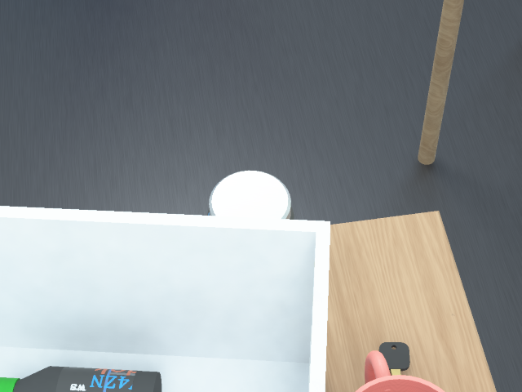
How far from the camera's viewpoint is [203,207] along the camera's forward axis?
1695mm

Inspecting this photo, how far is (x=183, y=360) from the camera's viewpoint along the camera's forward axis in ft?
2.598

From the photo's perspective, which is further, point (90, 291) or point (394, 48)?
point (394, 48)

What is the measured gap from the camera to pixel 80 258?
2.291 feet

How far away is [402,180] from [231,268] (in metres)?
1.059

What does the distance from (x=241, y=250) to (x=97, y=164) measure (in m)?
1.106

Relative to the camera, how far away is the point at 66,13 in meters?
1.975

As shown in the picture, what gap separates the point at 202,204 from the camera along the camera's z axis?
169.8cm

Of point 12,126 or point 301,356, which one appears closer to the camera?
point 301,356

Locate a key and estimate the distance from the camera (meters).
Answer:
(395,356), 0.792 meters

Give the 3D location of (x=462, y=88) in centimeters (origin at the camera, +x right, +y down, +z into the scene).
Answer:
(35.1, -18.7, 184.7)

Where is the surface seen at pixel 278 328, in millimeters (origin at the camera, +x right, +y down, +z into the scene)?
(12, 94, 753)

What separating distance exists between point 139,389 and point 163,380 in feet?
0.198

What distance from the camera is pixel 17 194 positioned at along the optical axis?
67.48 inches

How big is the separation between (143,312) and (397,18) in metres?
1.320

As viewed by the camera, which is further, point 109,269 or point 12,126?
point 12,126

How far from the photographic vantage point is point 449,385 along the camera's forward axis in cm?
78.0

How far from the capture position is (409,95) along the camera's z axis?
72.38 inches
